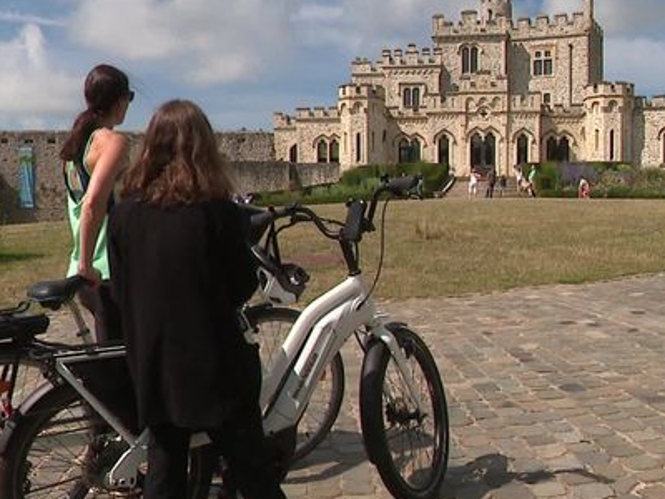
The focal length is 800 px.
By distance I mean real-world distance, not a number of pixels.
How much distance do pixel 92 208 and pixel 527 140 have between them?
53732mm

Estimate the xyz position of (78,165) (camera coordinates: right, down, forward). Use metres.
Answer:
(-1.15, -0.38, 3.62)

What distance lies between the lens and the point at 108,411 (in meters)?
3.03

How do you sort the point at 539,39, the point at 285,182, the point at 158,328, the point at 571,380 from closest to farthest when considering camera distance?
the point at 158,328
the point at 571,380
the point at 285,182
the point at 539,39

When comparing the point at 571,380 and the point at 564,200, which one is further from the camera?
the point at 564,200

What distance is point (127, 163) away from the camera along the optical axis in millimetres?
3460

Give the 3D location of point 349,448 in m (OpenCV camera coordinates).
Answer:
(0.10, 1.13, 4.56)

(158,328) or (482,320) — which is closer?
(158,328)

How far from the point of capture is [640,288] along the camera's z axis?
10.3m

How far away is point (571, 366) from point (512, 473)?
7.64 feet

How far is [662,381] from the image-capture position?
18.6ft

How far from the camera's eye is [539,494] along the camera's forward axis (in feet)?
12.5

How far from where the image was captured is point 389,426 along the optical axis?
11.7ft

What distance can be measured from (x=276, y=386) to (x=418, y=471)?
2.93 feet

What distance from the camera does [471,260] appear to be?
43.0 feet

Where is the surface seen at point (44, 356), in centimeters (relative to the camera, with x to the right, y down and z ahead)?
(-111, 41, 308)

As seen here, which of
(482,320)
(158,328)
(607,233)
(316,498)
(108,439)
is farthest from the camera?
(607,233)

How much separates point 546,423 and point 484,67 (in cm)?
6097

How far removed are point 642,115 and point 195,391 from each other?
57347mm

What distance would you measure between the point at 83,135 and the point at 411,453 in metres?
2.06

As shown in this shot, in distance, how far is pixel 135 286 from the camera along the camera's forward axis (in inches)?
103

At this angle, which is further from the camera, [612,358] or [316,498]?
[612,358]

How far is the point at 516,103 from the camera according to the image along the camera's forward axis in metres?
54.6
